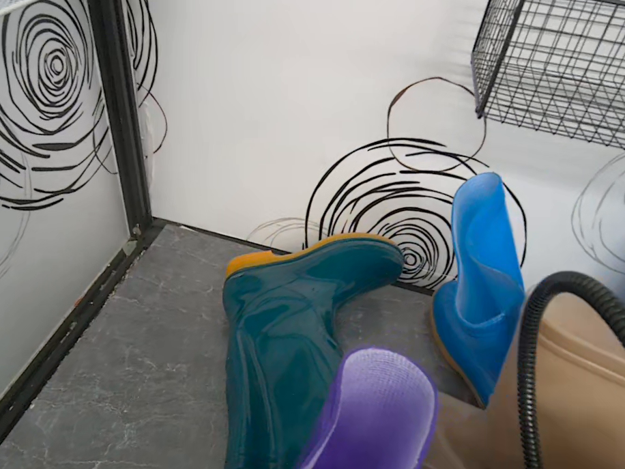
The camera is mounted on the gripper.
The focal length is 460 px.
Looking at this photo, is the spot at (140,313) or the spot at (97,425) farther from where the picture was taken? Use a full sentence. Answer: Of the spot at (140,313) and the spot at (97,425), the one with the larger depth is the spot at (140,313).
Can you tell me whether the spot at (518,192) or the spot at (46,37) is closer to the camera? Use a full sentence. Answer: Of the spot at (518,192) and the spot at (46,37), the one in front from the camera's view is the spot at (46,37).
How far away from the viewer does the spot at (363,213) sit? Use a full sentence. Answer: Along the camera's viewing axis, the spot at (363,213) is 68.3 cm out.
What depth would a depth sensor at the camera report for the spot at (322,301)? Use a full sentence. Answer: The distance from the camera to the spot at (322,301) is 54.3 cm.
